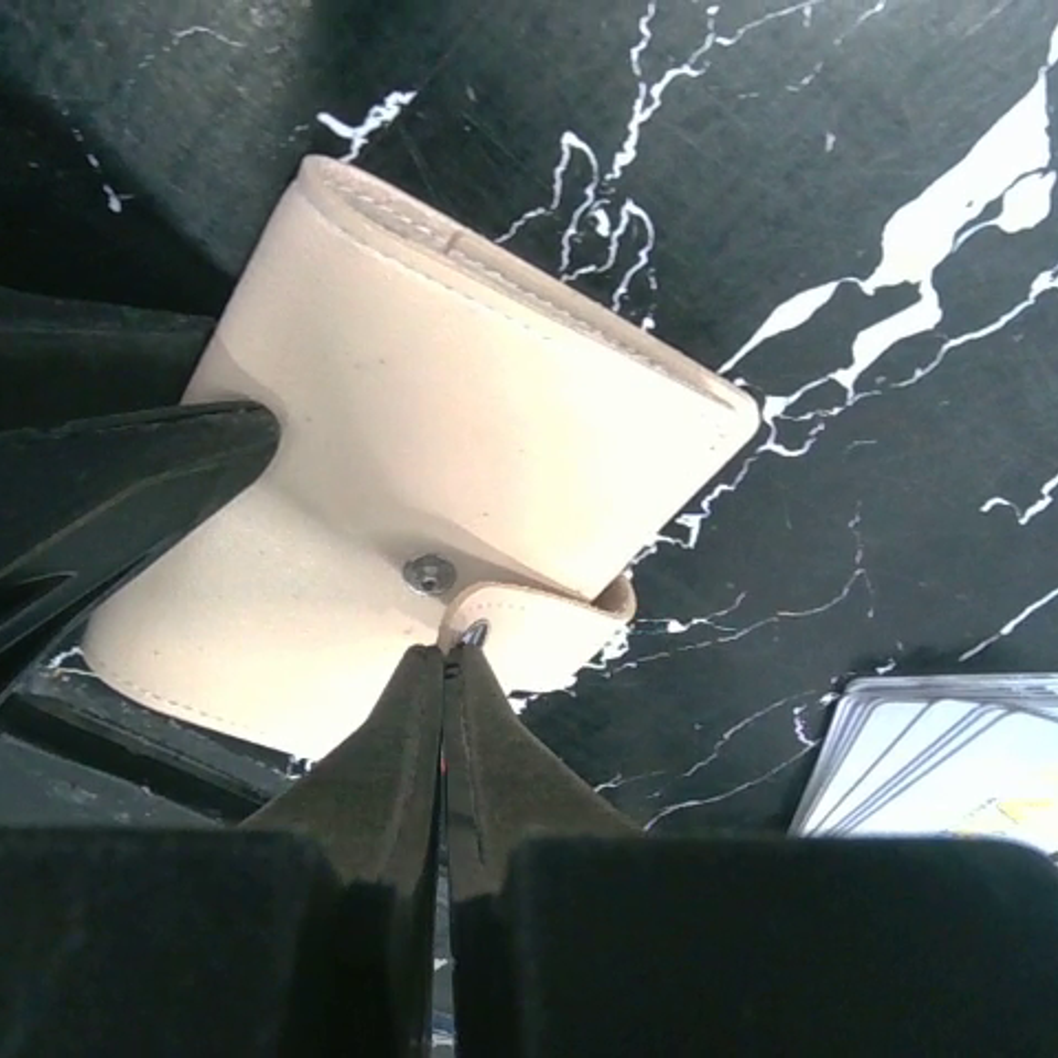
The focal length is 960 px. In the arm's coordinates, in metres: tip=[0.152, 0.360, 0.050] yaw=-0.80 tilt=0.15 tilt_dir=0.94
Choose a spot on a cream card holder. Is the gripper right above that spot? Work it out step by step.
Cream card holder: at (510, 435)
Spot straight below the gripper: (445, 587)
Offset right in the picture: about 0.009 m
Offset up in the picture: about 0.030 m
Picture right, in the arm's axes = (cos(yaw), sin(yaw)) = (cos(-0.80), sin(-0.80)) = (0.697, -0.717)
Picture up, in the arm's axes = (-sin(yaw), cos(yaw)) = (0.717, 0.697)
Move = offset right * picture right + offset up * picture up = 0.009 * (0.697, -0.717) + 0.030 * (0.717, 0.697) = (0.028, 0.014) m
Goal = tip + move = (0.152, 0.360) + (0.028, 0.014) = (0.180, 0.374) m
Distance to move = sqrt(0.028^2 + 0.014^2) = 0.031 m
Lined up (within 0.02 m)? 0.031 >= 0.02, so no
